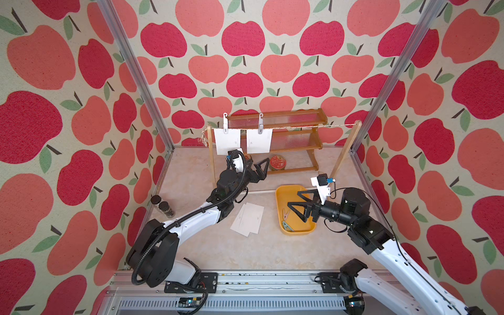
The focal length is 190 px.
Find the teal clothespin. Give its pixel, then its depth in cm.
(285, 225), 88.7 cm
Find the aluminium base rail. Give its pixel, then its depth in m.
(237, 289), 0.742 m
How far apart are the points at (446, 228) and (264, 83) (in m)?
0.934
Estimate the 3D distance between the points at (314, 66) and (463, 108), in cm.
55.8
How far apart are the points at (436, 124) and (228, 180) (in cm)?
78.6
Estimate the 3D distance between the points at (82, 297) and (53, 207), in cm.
33.5
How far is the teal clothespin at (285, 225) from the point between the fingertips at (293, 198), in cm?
26.0
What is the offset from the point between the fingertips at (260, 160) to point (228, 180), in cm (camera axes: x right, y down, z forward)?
-10.7, 7.0, -17.6
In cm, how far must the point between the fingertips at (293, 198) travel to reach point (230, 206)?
22.4
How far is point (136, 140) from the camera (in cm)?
91.5
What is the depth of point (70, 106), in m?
0.573
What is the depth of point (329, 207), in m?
0.602
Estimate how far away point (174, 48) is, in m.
0.839
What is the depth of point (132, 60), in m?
0.843
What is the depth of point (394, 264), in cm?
47.1
